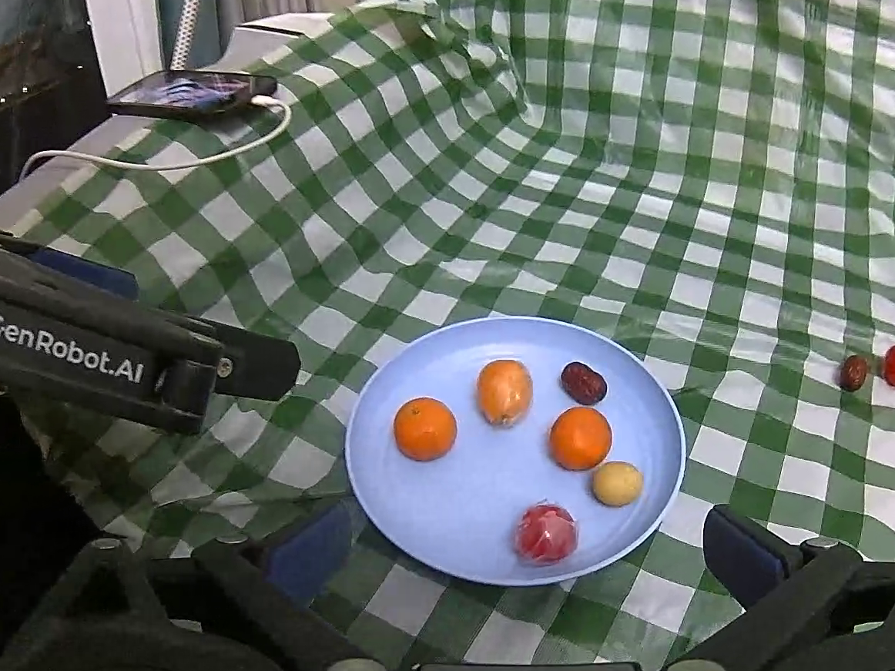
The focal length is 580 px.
Width-wise, the orange fruit at x=424, y=427 comes in at 4 cm.
Of the dark red fruit at x=581, y=382 and the cloth at x=757, y=122, the camera is closer to the dark red fruit.
The plate is roughly 20 cm across.
